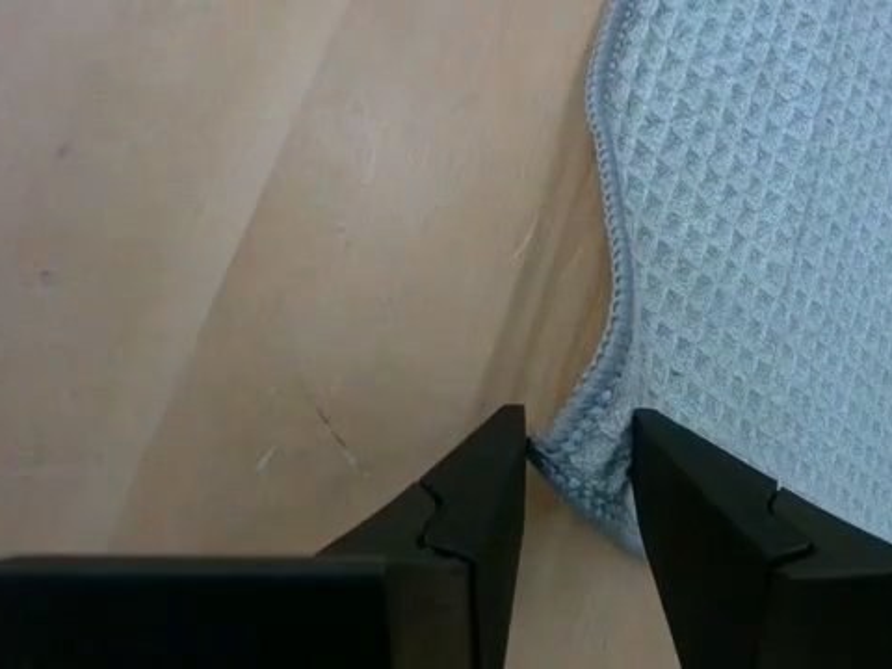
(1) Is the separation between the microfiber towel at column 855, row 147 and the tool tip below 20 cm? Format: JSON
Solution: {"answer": true}
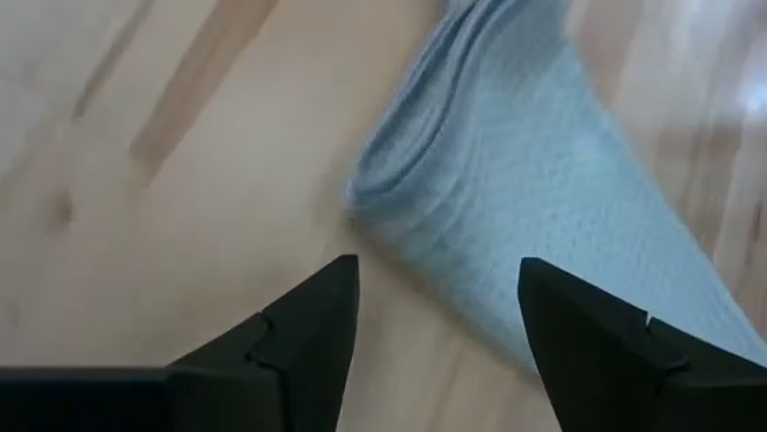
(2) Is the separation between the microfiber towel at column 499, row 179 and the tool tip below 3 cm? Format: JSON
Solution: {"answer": false}
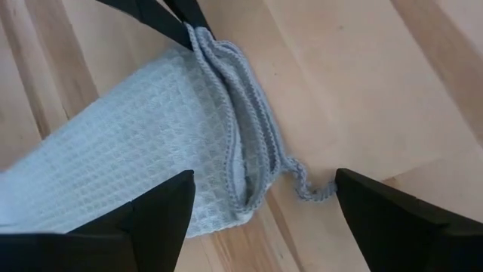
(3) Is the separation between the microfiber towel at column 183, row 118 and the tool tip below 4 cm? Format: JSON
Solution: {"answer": false}
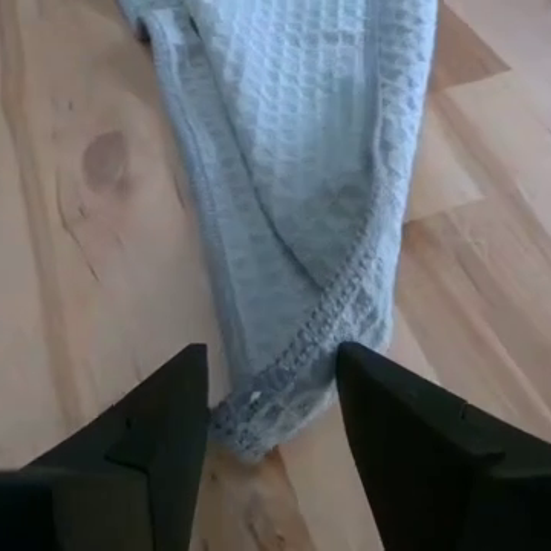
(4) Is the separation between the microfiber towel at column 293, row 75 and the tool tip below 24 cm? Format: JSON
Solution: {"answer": true}
